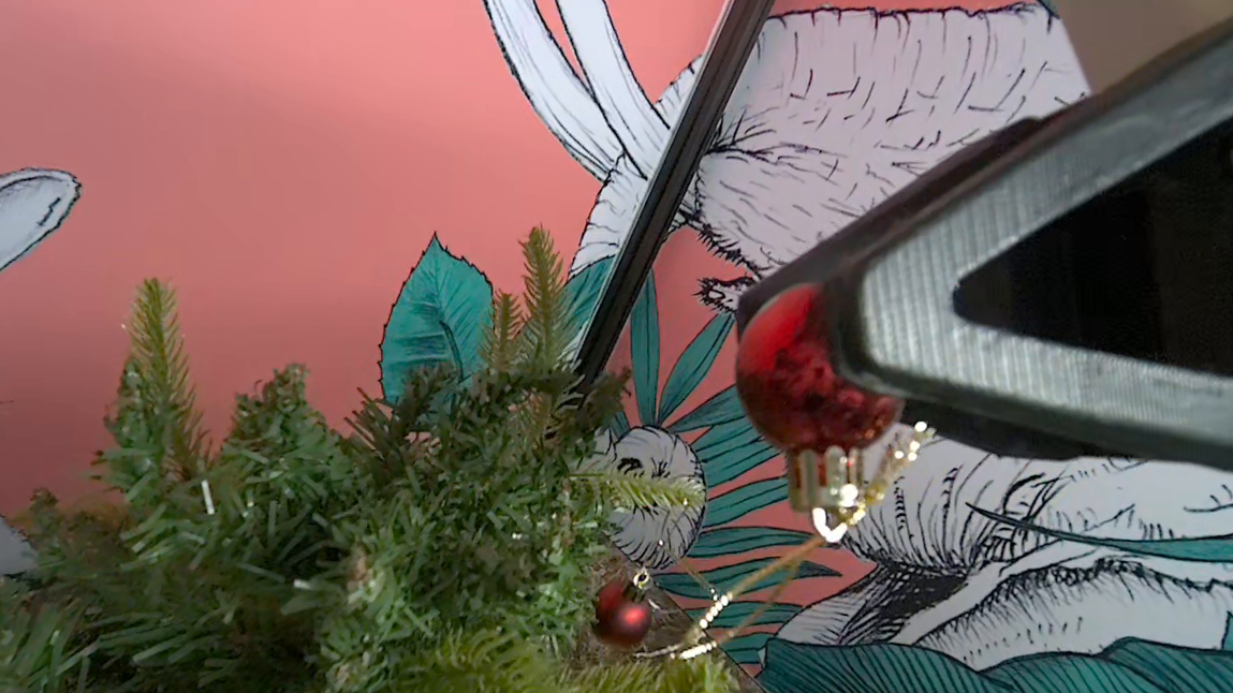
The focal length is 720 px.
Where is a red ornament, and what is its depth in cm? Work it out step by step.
Location: (804, 407)
Edge pixels: (756, 314), (853, 449)
Span in pixels = √((853 − 756)² + (449 − 314)²) = 166 px
Real span ≈ 2.5 cm
Distance = focal length × real span ÷ span in pixels = 720 × 2.5 ÷ 166 = 10.8 cm
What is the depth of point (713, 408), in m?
0.868
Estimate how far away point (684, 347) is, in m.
0.884
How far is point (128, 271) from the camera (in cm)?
50.5
